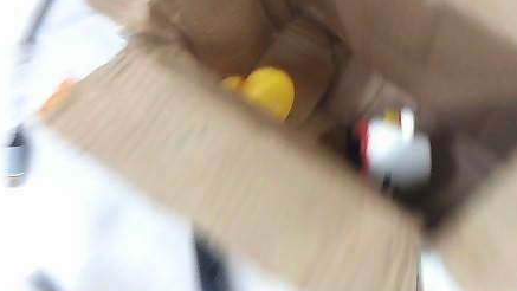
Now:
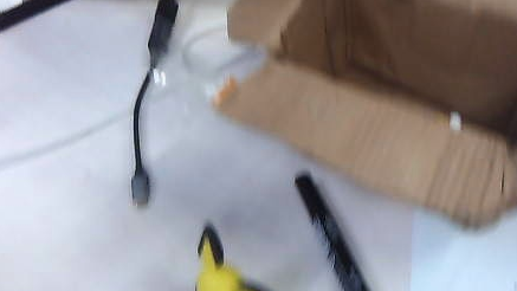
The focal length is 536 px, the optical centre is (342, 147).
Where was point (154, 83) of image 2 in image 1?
[59, 2]
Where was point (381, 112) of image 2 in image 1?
[261, 155]
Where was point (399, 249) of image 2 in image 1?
hidden
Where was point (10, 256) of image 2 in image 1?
out of view
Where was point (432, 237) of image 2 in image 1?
hidden
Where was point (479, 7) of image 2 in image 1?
out of view
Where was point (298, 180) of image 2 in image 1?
hidden
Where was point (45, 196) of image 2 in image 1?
out of view
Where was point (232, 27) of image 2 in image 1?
out of view
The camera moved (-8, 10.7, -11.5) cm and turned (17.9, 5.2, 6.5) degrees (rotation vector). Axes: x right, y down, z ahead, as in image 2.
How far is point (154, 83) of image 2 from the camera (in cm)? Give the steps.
Match in image 1: (59, 2)
Lens distortion: small
With the camera's turn undone = (59, 2) rotated by (-17.9, -5.2, -6.5) degrees = (-4, 206)
Parallax in x = -4 - 154 = -158 px
Pixels from centre = -4 - 342 = -346 px
Depth = (focal length * move right - pixels from centre * move ahead) / parallax = (536 * (-8) - (-346) * (-11.5)) / (-158) = (-4288 - 3979) / (-158) = -8267 / (-158) = 52.3 cm
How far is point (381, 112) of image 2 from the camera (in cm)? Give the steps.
Match in image 1: (261, 155)
Lens distortion: small
With the camera's turn undone = (261, 155) rotated by (-17.9, -5.2, -6.5) degrees = (215, 344)
Parallax in y = 344 - 112 = 232 px
Pixels from centre = 344 - 147 = 197 px
Depth = (focal length * move down - pixels from centre * move ahead) / parallax = (536 * 10.7 - 197 * (-11.5)) / 232 = (5735.2 - (-2265.5)) / 232 = 8000.7 / 232 = 34.5 cm
